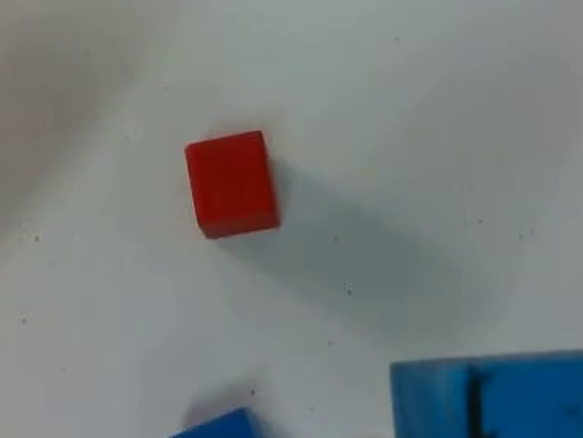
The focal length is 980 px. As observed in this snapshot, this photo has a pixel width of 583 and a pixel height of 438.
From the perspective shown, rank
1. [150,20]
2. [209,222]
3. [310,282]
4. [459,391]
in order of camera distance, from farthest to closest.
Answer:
[150,20] → [310,282] → [209,222] → [459,391]

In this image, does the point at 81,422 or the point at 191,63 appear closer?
the point at 81,422

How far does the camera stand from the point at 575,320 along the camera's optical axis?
1.192 feet

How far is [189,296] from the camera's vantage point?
367 millimetres

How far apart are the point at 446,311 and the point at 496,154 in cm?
6.4

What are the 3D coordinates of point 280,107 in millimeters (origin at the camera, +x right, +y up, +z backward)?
(-4, 43, -385)

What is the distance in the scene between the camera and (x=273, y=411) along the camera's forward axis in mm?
356

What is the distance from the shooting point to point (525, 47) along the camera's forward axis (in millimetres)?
389

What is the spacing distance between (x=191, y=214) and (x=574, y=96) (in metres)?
0.153

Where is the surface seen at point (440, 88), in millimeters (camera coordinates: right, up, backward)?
(57, 51, -386)

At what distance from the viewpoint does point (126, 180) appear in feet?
1.240

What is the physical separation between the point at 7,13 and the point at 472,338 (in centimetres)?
22.2

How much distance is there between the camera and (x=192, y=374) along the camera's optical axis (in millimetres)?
360

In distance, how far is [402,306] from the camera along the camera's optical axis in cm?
36.5

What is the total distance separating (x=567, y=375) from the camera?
0.293 ft

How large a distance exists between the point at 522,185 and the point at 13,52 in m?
0.205

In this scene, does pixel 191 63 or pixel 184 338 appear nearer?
pixel 184 338
